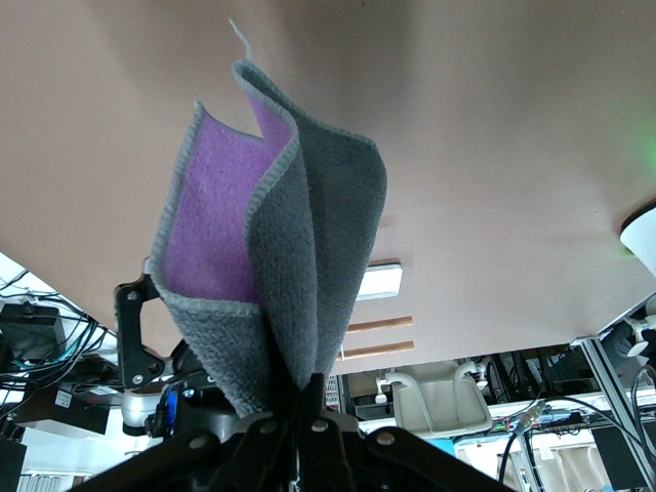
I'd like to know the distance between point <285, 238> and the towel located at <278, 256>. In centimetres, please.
0.7 centimetres
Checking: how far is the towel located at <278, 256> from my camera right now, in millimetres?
137 millimetres
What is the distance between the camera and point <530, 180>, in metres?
0.539 metres
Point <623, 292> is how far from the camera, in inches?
35.7 inches
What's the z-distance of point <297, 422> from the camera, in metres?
0.125 metres
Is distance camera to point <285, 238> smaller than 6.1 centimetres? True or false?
false
